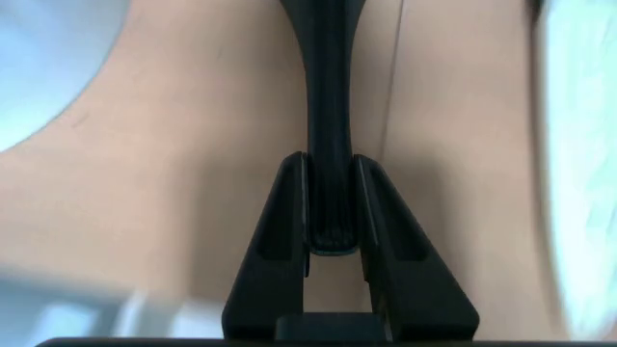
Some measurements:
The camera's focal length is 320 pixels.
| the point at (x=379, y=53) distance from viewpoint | 18.9 centimetres |
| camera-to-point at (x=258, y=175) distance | 16.6 centimetres |
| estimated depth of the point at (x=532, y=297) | 16.0 centimetres |
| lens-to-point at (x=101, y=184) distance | 16.3 centimetres |
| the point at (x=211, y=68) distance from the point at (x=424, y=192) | 13.7 centimetres |
